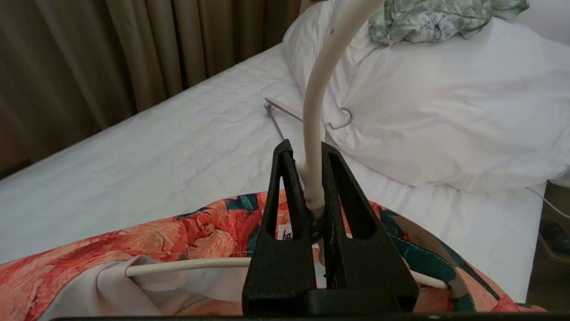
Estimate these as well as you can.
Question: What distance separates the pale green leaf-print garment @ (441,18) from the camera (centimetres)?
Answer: 76.4 centimetres.

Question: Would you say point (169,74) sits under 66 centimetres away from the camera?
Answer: No.

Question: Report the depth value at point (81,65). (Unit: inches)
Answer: 52.2 inches.

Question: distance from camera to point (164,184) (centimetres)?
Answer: 77.9 centimetres.

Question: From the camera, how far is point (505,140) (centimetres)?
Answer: 76.7 centimetres.

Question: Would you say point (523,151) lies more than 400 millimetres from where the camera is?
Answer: Yes.

